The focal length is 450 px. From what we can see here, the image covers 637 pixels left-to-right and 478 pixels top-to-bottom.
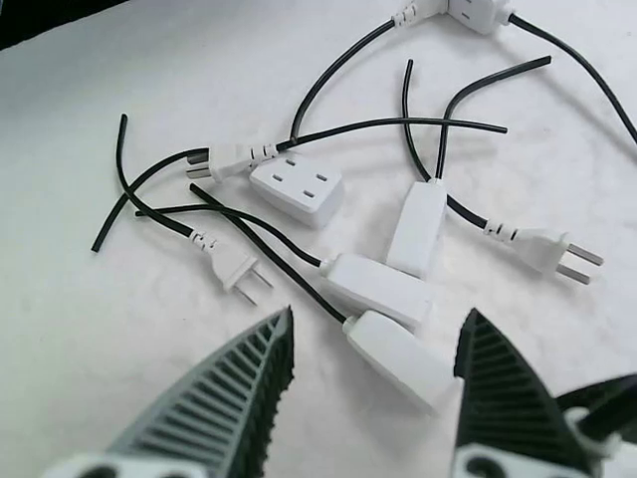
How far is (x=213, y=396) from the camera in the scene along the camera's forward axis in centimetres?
9.6

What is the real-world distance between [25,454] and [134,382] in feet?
0.201

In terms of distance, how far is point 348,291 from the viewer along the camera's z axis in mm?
202

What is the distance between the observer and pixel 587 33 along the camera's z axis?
0.248 m

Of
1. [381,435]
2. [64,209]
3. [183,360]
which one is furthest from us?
[64,209]

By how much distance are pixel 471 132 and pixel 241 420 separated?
0.200 meters

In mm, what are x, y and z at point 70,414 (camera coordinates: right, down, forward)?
(-115, 87, 218)

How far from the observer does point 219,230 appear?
9.65 inches

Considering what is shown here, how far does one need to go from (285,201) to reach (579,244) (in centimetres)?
14.1

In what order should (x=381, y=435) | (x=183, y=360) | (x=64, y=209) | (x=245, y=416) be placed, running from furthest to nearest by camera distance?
(x=64, y=209) > (x=183, y=360) > (x=381, y=435) > (x=245, y=416)

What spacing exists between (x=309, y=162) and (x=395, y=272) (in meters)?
0.077

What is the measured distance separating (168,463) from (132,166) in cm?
22.0

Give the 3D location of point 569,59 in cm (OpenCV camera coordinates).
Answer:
(14.1, -9.5, 24.5)

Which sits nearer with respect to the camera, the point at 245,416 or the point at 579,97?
the point at 245,416

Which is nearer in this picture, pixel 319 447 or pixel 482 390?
pixel 482 390

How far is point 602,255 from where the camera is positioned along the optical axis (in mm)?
209

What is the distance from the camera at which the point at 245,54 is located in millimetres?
281

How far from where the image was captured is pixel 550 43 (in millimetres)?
251

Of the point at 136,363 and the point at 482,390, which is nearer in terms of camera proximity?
the point at 482,390

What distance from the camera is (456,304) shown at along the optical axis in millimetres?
211

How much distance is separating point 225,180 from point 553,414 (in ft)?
0.660

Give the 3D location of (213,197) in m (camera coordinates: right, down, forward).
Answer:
(-0.053, -0.021, 0.254)

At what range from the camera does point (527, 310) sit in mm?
206
